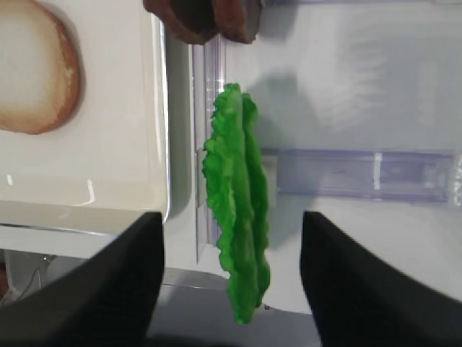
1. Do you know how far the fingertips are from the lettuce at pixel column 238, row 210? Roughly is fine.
4 cm.
